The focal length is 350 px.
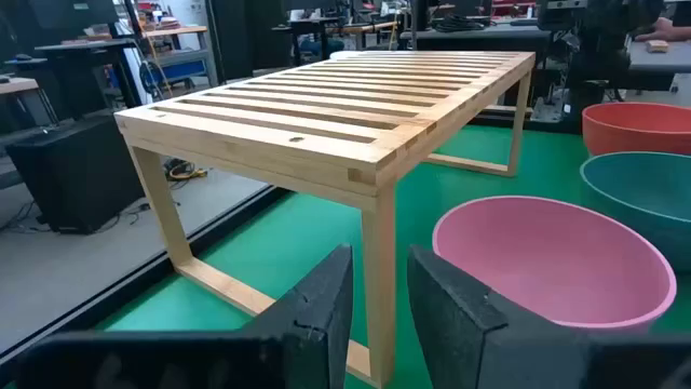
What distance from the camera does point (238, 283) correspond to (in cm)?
32.8

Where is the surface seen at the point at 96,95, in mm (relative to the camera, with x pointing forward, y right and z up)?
(3350, -2442, 990)

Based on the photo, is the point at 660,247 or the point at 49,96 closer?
the point at 660,247

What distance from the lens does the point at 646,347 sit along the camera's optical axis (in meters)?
0.04

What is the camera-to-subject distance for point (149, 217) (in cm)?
215.4

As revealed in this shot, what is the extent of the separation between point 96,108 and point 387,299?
4149mm

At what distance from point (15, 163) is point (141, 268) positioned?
85.64 inches

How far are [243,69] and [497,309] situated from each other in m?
5.90

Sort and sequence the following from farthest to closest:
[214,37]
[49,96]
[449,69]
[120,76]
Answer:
[214,37], [120,76], [49,96], [449,69]

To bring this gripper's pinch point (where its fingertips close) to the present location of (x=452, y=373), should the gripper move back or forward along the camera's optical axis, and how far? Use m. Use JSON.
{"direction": "back", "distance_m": 0.038}

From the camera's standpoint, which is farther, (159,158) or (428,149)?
(159,158)

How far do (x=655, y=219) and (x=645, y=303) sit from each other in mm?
90

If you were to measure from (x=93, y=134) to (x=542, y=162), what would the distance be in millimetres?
2324

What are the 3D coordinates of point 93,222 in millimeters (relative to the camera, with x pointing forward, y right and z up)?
(2043, -1507, -143)

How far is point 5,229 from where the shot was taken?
213.2cm

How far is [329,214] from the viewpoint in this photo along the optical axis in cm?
44.9

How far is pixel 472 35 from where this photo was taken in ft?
3.42

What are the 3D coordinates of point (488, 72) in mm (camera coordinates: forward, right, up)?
(332, 134, 119)

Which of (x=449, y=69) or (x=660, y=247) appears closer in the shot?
(x=660, y=247)

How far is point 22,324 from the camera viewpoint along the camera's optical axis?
4.715 feet

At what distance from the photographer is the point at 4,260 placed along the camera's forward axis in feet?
6.05

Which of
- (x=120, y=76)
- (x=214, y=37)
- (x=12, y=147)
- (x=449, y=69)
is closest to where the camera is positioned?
(x=449, y=69)

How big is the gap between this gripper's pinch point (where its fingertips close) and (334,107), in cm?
16.3

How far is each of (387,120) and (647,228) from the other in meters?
0.24

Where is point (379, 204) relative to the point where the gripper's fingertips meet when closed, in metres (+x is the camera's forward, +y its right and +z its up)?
(0.061, 0.005, 0.016)

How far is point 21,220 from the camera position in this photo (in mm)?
2210

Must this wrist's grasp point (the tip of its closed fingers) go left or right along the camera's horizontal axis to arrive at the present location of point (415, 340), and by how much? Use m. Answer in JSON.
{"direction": "right", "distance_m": 0.042}
